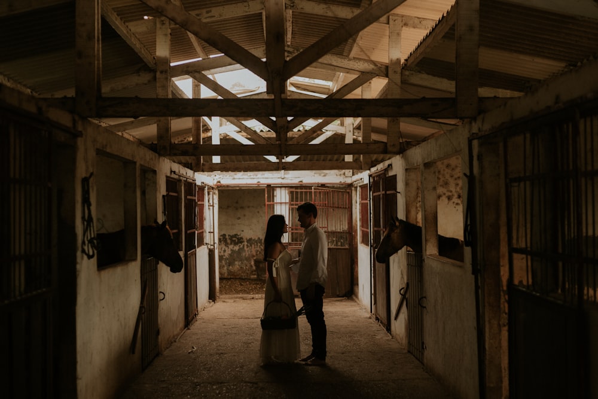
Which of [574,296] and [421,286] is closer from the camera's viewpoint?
[574,296]

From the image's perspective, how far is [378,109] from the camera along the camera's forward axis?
11.4 feet

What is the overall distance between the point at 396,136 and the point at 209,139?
7.48m

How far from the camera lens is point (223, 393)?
13.0 feet

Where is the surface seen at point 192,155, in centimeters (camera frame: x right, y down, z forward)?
(-131, -55, 579)

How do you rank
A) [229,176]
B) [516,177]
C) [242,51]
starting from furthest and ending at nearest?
[229,176] > [242,51] > [516,177]

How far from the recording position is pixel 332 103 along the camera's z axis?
11.4ft

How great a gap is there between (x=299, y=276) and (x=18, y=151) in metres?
2.78

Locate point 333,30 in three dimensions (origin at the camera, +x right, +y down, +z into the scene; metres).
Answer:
(0.26, -1.23, 3.42)

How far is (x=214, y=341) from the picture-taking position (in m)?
5.77

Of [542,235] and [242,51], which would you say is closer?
[542,235]

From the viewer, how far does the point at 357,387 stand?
4094mm

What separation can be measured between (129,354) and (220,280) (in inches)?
318

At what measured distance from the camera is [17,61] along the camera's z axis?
200 inches

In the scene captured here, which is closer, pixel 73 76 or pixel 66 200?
pixel 66 200

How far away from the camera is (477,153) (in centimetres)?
323

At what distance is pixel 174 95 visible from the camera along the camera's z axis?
7543 millimetres

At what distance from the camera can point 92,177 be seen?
3324 millimetres

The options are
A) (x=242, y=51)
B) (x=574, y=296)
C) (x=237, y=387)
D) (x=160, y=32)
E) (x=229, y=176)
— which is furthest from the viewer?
(x=229, y=176)

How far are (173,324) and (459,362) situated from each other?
3475 mm

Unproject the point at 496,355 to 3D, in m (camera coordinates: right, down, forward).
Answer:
(1.34, 1.05, 3.16)

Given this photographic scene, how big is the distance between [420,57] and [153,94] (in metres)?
4.34

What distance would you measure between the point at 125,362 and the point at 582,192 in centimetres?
367
